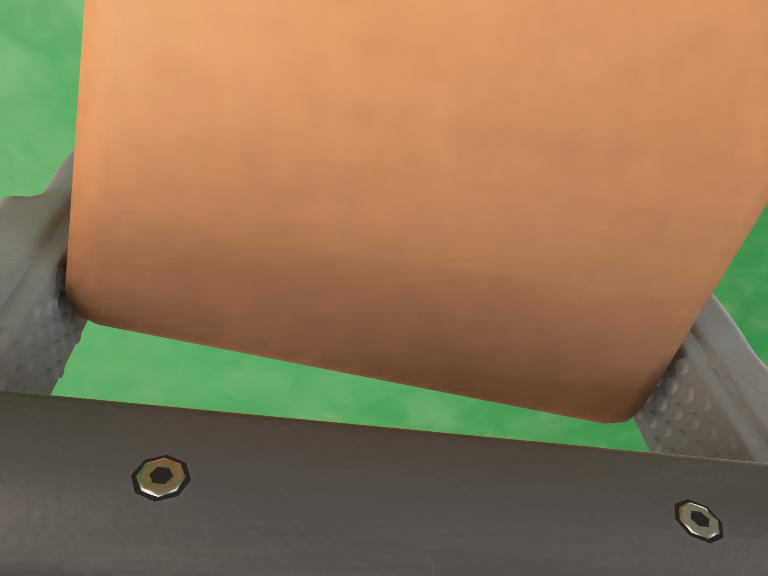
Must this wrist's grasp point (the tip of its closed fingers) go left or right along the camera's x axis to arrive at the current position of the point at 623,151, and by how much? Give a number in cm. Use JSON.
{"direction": "right", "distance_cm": 3.5}

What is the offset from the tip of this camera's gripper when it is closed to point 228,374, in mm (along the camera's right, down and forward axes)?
(-130, 90, 428)

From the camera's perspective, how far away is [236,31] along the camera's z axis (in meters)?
0.08

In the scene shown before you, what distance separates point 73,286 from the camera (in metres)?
0.10

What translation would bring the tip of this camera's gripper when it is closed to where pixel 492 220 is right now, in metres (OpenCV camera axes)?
(0.018, 0.007, -0.057)

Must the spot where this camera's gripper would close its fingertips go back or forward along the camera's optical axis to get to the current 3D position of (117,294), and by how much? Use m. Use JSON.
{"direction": "back", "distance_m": 0.054}

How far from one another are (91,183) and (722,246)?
0.09 m

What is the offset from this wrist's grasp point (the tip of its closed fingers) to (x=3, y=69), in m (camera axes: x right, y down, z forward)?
(-0.230, -0.118, 0.263)

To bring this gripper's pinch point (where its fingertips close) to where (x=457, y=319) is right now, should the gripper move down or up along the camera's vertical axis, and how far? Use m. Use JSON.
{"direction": "down", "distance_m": 0.021}

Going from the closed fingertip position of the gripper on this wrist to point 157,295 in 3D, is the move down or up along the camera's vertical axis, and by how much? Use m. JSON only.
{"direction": "down", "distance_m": 0.017}

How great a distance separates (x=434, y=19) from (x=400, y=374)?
5.4 cm

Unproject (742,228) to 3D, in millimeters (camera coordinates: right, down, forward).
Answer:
(52, -9, 99)

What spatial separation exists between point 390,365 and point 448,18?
2.04 inches

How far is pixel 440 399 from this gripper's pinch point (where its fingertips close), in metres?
0.47

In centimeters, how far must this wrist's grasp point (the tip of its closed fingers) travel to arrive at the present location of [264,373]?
44.9

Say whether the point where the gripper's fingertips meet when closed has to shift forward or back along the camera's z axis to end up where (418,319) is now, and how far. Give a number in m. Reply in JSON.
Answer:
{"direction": "back", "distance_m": 0.049}

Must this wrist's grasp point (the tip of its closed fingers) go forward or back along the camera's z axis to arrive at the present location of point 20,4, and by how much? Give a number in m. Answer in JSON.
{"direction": "forward", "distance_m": 0.241}

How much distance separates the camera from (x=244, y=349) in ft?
0.34

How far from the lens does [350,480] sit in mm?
62

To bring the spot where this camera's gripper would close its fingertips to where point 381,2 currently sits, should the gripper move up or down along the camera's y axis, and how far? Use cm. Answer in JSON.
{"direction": "up", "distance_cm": 1.7}
